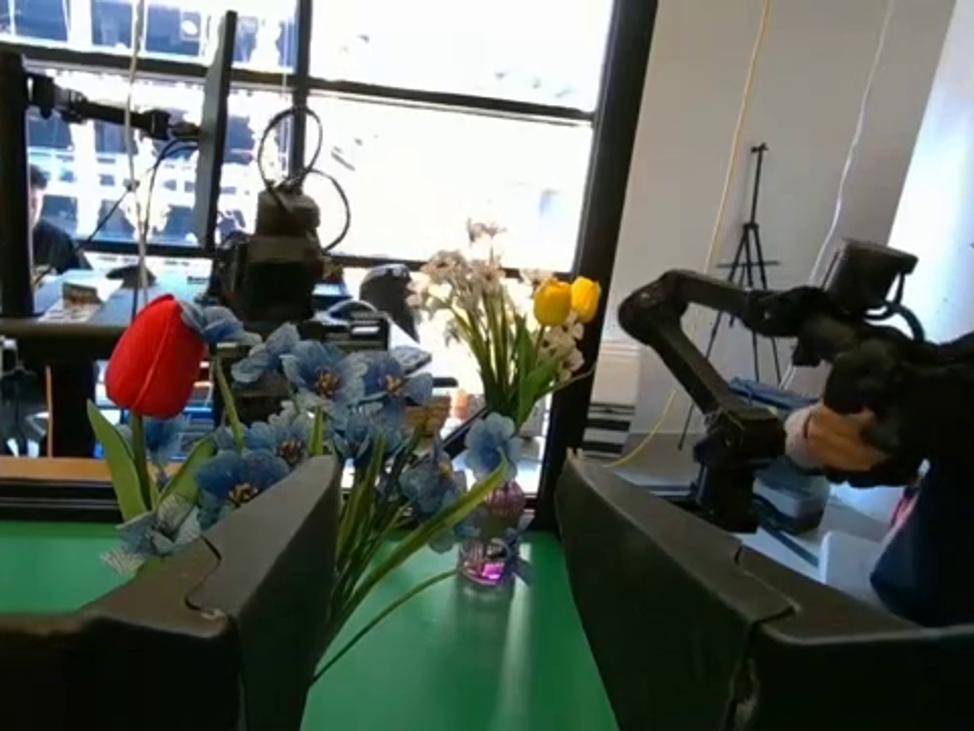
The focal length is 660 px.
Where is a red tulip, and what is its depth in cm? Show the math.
Pixel: (147, 372)
Edges: (136, 410), (180, 308)
Size in pixels = sqrt((180 - 136)**2 + (410 - 308)**2) = 111 px
Actual size ~ 4.4 cm
Depth = focal length * actual size / size in pixels = 660 * 4.4 / 111 = 26.2 cm
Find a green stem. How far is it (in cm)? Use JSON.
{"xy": [398, 602], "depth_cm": 61.9}
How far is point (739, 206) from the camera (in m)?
3.27
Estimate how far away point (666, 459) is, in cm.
361.5
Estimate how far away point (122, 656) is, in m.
0.04
